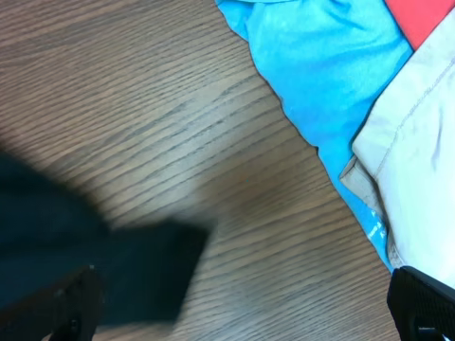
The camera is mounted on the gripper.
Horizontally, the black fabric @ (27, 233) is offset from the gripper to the left.
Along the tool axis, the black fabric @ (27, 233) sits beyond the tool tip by 14.0 centimetres.
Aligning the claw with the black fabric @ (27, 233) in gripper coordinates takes 18.6 centimetres to the left and 8.6 centimetres down.
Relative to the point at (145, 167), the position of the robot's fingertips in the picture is lower.
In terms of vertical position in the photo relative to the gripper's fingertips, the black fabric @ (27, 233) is further up.
